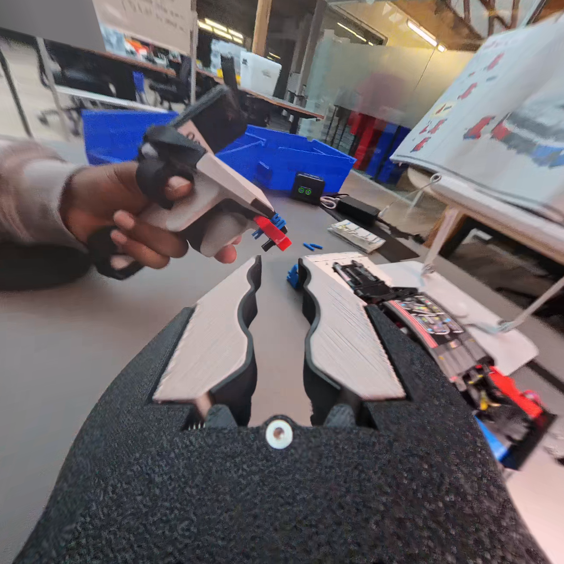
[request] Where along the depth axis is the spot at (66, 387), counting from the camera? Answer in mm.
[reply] ~175 millimetres
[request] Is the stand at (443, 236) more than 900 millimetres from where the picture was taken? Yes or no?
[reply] no
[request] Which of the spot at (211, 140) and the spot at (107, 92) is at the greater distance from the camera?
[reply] the spot at (107, 92)
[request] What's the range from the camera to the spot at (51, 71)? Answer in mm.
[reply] ~1581 millimetres
